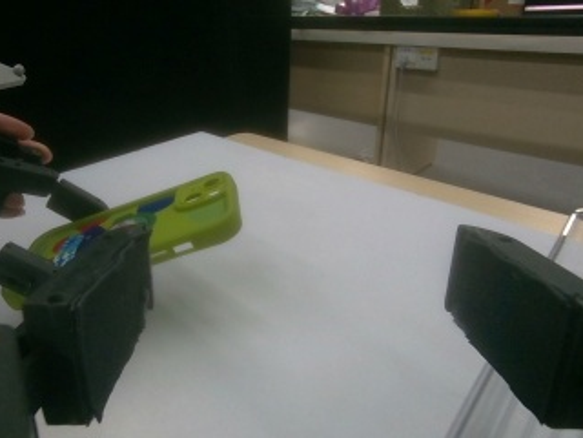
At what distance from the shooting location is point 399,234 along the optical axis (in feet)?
1.247

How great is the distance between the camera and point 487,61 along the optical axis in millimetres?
1439

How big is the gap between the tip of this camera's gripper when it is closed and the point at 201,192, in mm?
159

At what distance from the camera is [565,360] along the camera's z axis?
2.75 inches

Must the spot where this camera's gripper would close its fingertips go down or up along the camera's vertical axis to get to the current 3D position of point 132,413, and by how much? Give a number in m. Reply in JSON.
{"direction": "down", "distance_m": 0.100}

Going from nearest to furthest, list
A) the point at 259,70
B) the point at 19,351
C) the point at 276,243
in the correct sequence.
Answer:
the point at 19,351 < the point at 276,243 < the point at 259,70

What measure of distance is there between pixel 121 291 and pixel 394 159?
1.879 metres

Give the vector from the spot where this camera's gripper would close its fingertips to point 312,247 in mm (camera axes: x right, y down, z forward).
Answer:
(17, 19, 247)

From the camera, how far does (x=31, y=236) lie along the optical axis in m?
0.375

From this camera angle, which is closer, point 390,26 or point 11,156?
point 11,156

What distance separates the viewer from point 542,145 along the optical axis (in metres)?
1.451

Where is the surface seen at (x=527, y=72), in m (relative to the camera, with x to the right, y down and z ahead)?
(0.790, -0.493, 1.380)

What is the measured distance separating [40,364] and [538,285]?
8.7 cm

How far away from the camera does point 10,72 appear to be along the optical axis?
216 millimetres

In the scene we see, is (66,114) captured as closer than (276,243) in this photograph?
No

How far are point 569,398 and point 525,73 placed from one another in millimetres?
1595

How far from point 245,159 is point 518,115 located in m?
1.280

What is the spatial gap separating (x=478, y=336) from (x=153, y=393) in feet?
0.634

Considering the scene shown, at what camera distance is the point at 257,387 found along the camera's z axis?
22.7cm

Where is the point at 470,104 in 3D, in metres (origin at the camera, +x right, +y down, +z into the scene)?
(0.673, -0.430, 1.538)

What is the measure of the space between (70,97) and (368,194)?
0.821 metres

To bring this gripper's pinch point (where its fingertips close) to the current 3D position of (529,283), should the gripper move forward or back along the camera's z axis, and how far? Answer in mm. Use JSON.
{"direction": "back", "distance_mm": 36}

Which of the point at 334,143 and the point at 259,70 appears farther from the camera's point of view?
the point at 334,143

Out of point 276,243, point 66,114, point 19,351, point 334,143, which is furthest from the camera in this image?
point 334,143

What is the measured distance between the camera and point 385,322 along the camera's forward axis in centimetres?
27.5

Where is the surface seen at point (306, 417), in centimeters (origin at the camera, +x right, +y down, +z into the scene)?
(0.8, 10.5, 21.0)

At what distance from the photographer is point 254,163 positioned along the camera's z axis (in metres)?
0.550
